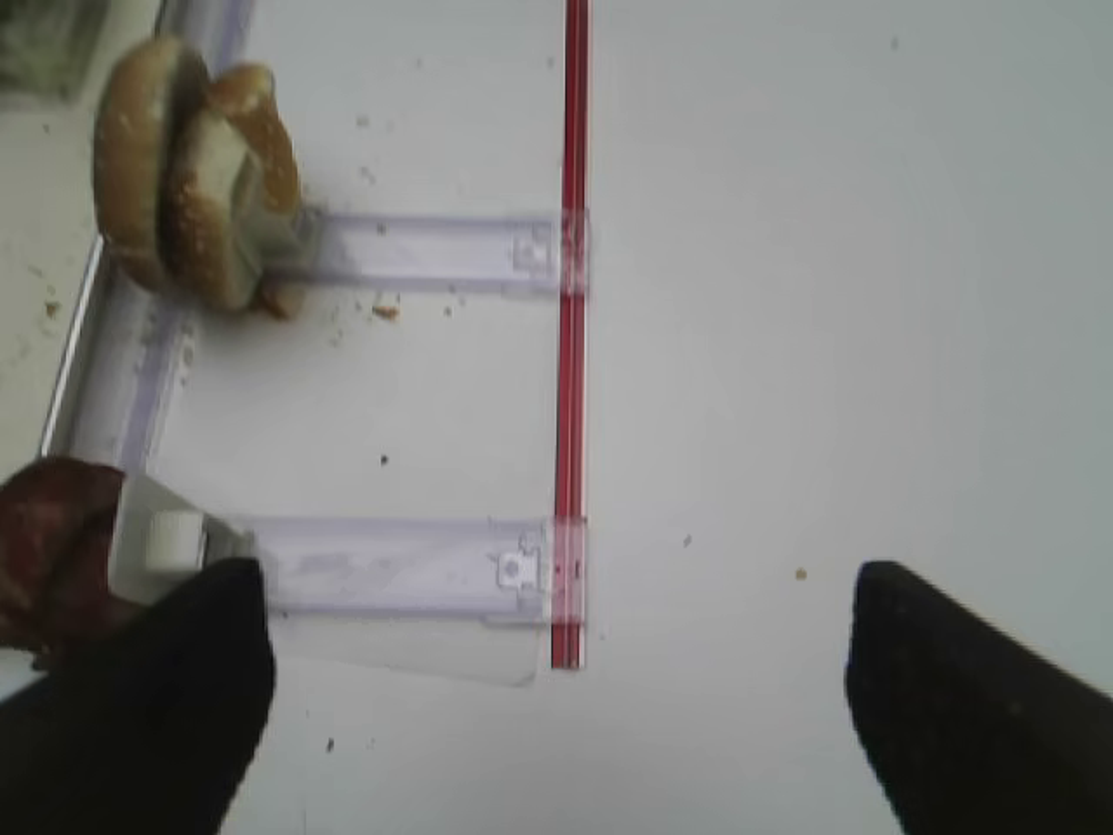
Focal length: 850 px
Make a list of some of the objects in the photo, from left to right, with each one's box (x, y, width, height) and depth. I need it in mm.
- dark red round object: [0, 458, 139, 208]; 247 mm
- clear plastic strip: [120, 297, 68, 176]; 343 mm
- clear plastic strip: [230, 518, 349, 107]; 308 mm
- clear plastic strip: [264, 210, 301, 86]; 361 mm

